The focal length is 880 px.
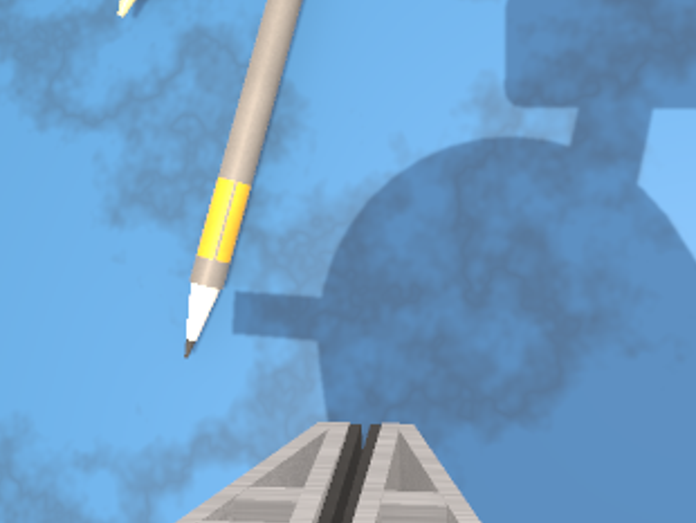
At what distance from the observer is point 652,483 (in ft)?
0.657

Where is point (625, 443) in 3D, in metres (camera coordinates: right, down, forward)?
(0.065, 0.043, 0.203)

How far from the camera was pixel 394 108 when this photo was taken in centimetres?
23.2

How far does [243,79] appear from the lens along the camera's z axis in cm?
24.9

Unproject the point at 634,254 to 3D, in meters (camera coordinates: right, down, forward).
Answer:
(0.069, -0.002, 0.206)

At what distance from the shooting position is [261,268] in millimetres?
242

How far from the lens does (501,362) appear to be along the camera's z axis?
216 mm

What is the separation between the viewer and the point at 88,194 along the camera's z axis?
0.867 feet

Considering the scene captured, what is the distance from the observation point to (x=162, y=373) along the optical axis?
9.86 inches

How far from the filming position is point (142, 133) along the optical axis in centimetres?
25.9

